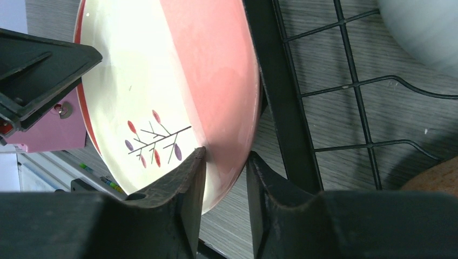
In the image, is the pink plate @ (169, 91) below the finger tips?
No

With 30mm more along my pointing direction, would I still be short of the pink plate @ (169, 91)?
Yes

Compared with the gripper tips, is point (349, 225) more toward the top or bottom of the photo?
Bottom

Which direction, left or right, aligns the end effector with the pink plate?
Left

